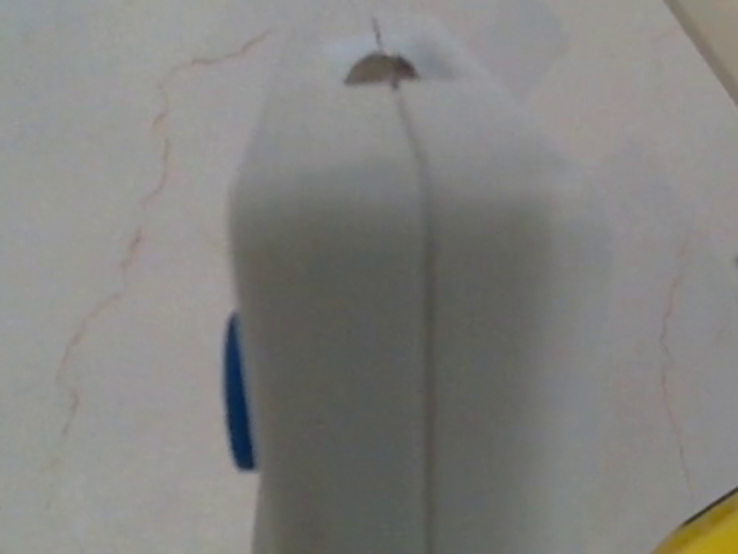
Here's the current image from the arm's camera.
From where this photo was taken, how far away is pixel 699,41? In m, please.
Estimated at 0.671 m.
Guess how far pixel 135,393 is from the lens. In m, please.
About 0.241 m from the camera.
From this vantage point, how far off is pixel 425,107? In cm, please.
I'd say 5.2 cm.
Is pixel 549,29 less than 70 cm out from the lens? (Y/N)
Y
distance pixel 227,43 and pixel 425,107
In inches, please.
The distance is about 12.3 in.
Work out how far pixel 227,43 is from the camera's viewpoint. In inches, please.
It's about 13.6 in away.
